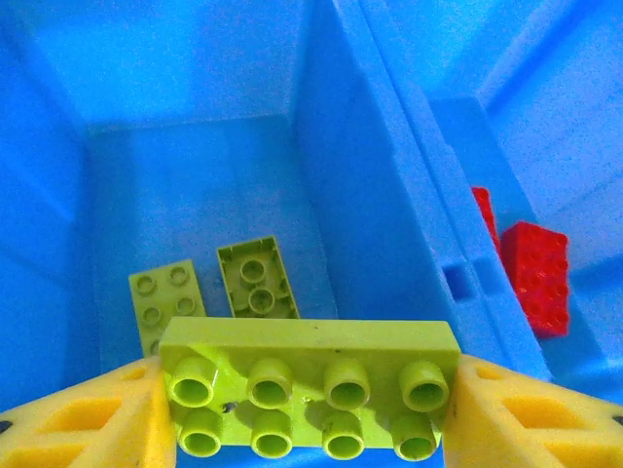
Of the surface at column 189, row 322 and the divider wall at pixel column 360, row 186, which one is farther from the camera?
The divider wall at pixel column 360, row 186
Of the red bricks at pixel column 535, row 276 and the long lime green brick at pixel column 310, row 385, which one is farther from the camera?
The red bricks
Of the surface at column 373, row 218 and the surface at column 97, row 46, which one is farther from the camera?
The surface at column 97, row 46
